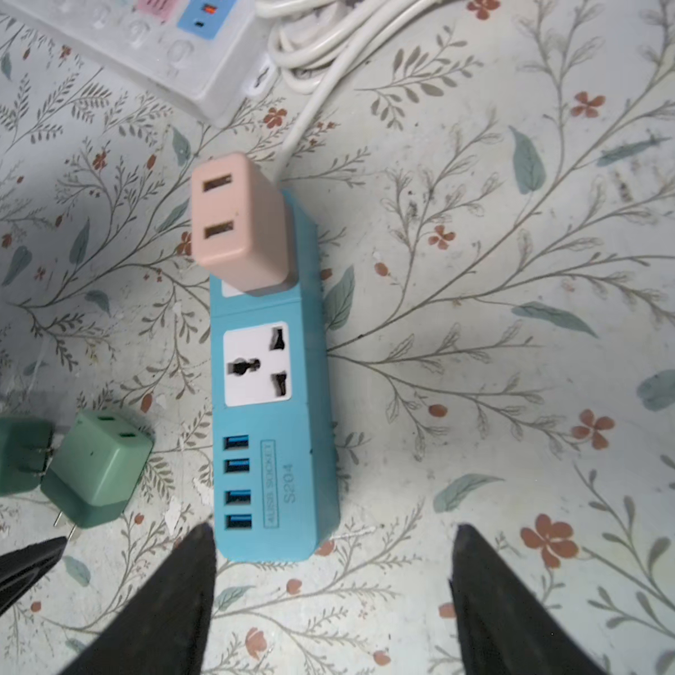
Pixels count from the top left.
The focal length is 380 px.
If you measured straight from the blue power strip at (277, 484) to the teal cube plug at (100, 458) with a ruler, what would you get? (in inches)

4.0

the teal cube plug at (100, 458) how wide
(in inches)

1.8

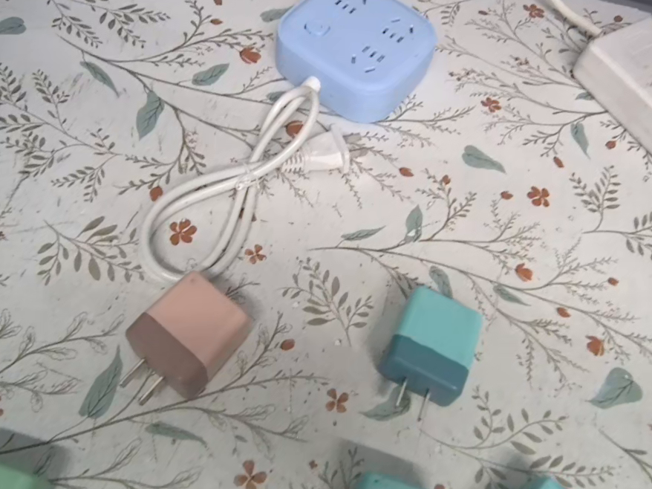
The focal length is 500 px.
If you measured straight from the rounded pale blue socket hub at (355, 39) to the blue cube socket at (429, 357) with a ruler, what would you get? (in inches)

8.6

the blue cube socket at (429, 357) how wide
(in inches)

1.6

